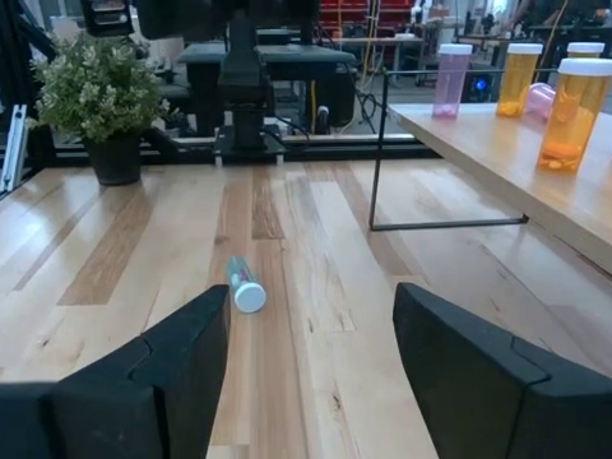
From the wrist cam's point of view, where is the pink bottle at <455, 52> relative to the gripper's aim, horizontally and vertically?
0.146 meters to the right and 0.075 meters up
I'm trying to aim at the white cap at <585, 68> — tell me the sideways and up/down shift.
0.159 meters to the right and 0.060 meters up
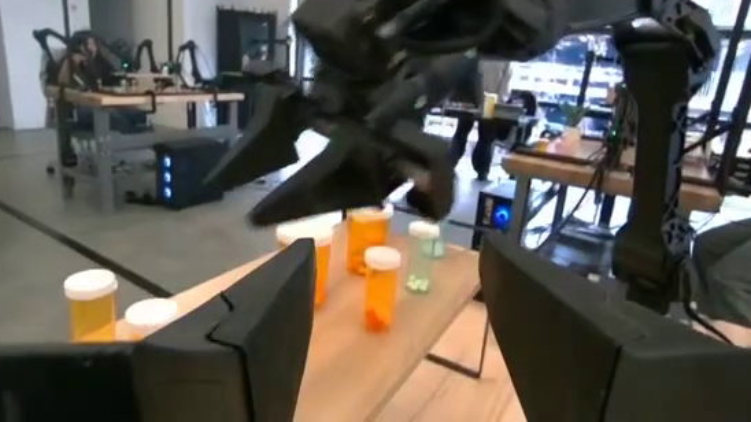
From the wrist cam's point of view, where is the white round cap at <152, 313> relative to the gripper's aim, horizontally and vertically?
0.120 meters to the left and 0.092 meters down
